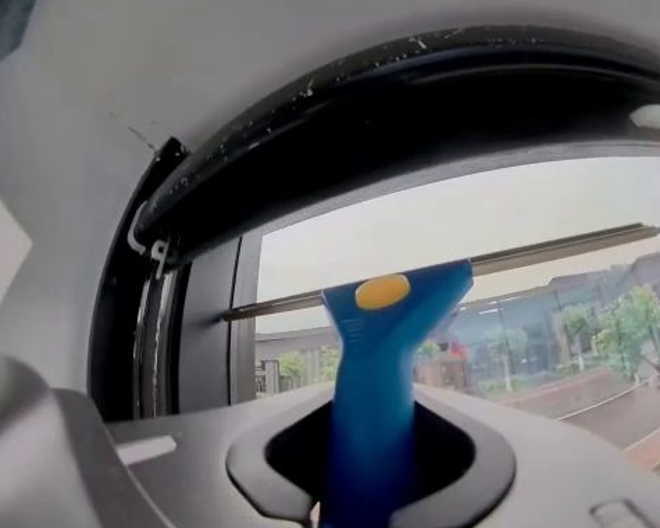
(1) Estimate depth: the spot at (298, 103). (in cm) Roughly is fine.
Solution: 8 centimetres
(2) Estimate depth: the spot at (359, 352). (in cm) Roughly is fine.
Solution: 8 centimetres
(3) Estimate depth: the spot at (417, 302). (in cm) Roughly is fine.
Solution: 9 centimetres
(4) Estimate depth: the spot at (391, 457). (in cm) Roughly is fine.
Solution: 5 centimetres
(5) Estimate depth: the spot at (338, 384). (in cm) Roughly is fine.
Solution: 8 centimetres
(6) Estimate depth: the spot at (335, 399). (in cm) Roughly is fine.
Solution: 8 centimetres
